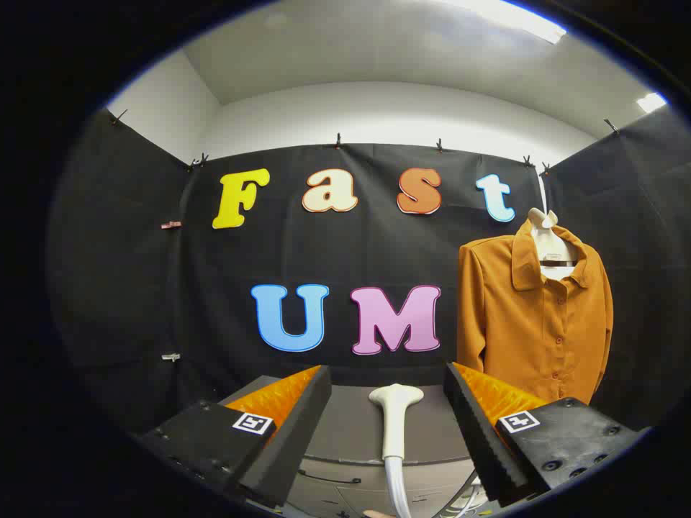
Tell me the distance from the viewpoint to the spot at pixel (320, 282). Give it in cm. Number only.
92.7
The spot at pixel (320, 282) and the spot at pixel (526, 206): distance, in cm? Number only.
111.5
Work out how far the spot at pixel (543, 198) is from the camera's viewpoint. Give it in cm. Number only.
96.6
